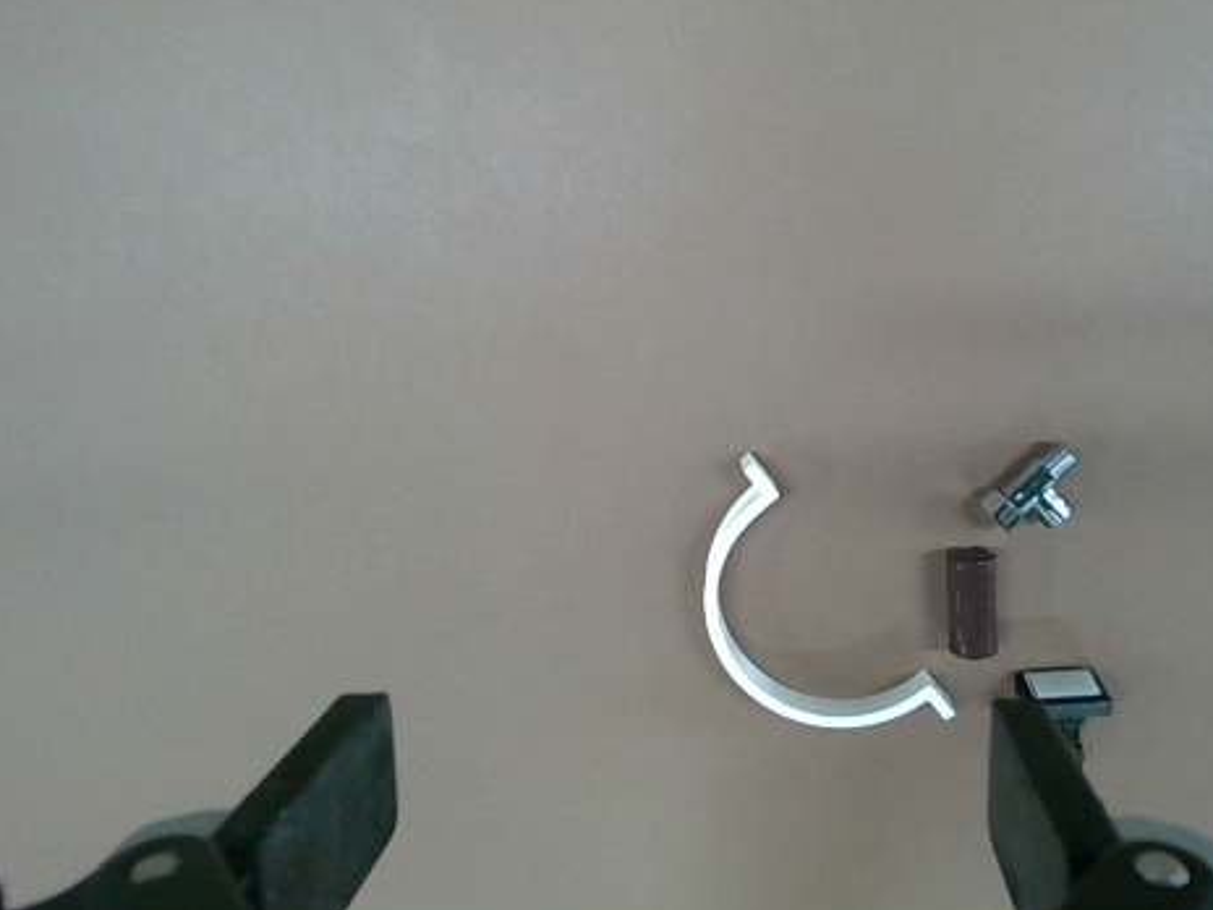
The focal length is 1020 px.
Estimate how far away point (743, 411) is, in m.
0.600
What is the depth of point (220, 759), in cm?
62.7
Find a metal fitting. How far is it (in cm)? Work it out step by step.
Pixel: (1028, 492)
Edge pixels: (1003, 529), (1078, 459)
Size in the image = √((1078 - 1003)² + (529 - 459)²) = 103 px
Real size ≈ 5.9 cm
Distance = focal length × real size / size in the image = 1020 × 5.9 / 103 = 58.4 cm
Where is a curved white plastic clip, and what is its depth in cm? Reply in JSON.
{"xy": [819, 712], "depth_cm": 60.9}
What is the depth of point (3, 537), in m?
0.605
